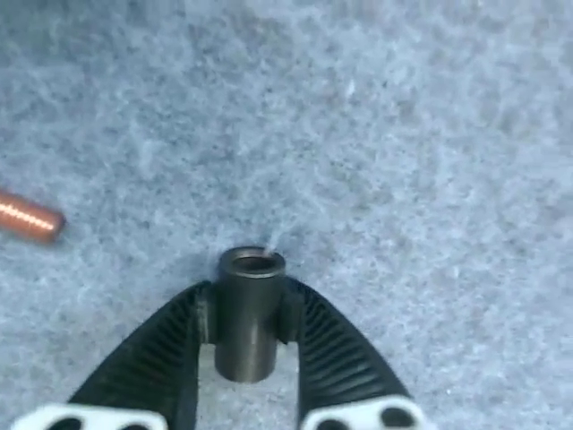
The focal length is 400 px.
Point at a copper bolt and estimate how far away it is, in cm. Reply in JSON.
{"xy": [27, 218], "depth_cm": 11.6}
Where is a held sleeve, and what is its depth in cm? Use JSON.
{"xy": [249, 340], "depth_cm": 11.9}
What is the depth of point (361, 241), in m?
0.128
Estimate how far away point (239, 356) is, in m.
0.121
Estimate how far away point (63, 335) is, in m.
0.137
